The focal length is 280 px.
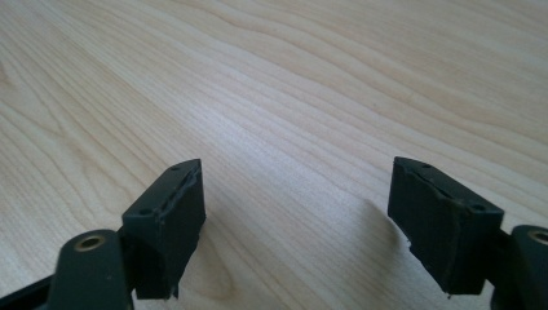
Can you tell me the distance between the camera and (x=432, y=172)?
0.078 meters

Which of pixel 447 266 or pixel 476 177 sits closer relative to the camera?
pixel 447 266

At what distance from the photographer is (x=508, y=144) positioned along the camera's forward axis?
12.6cm

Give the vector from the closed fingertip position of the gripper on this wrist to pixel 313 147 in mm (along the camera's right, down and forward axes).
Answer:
(9, -10, 11)

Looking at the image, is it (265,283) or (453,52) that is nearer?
(265,283)

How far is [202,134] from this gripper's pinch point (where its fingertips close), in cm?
4.6

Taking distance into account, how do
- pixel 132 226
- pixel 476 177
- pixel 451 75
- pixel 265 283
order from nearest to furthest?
1. pixel 132 226
2. pixel 265 283
3. pixel 476 177
4. pixel 451 75

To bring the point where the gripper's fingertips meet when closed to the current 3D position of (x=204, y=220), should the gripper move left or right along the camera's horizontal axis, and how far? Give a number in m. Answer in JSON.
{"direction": "left", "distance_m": 0.035}

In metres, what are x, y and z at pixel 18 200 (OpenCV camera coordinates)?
(-0.100, 0.018, 0.109)

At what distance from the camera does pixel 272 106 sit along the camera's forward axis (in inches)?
5.33

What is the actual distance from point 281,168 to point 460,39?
137 millimetres

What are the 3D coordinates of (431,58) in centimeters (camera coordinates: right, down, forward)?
(8.7, -5.3, 15.5)

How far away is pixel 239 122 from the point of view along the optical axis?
0.131 m

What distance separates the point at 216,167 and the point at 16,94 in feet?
0.363

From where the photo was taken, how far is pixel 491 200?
0.111 m

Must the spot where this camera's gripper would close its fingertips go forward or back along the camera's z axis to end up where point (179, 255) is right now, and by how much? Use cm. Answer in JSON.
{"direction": "back", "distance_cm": 4.2}

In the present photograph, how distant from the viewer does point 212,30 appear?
6.53 inches

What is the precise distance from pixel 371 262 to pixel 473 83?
4.44 inches

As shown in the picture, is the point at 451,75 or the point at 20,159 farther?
the point at 451,75

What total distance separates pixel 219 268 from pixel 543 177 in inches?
5.39

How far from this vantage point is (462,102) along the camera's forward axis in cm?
13.8

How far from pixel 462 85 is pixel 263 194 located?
11.8 centimetres

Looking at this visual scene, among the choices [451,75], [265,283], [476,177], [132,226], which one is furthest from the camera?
[451,75]

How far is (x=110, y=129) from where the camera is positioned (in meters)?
0.127

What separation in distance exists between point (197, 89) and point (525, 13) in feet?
0.684

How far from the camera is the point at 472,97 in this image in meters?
0.140

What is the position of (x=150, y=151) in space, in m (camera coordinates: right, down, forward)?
(-0.053, -0.001, 0.122)
